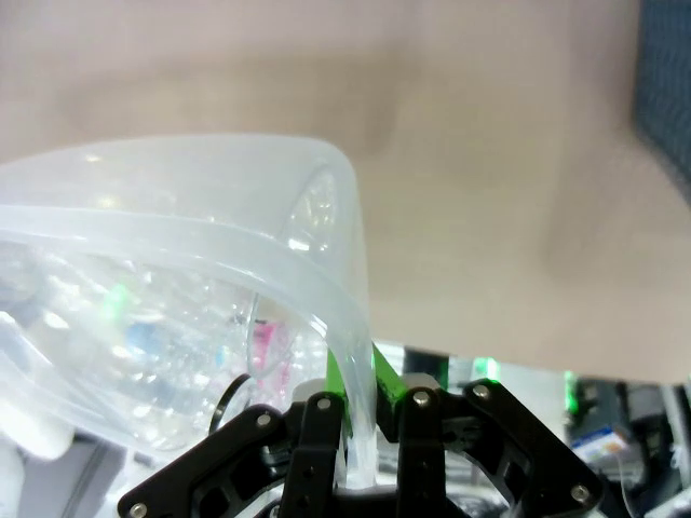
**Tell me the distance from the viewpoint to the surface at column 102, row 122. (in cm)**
32.6 centimetres

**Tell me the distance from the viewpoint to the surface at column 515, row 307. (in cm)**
37.0 centimetres

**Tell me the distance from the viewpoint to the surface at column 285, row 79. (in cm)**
27.6 centimetres

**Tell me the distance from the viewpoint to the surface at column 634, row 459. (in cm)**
195.1 centimetres

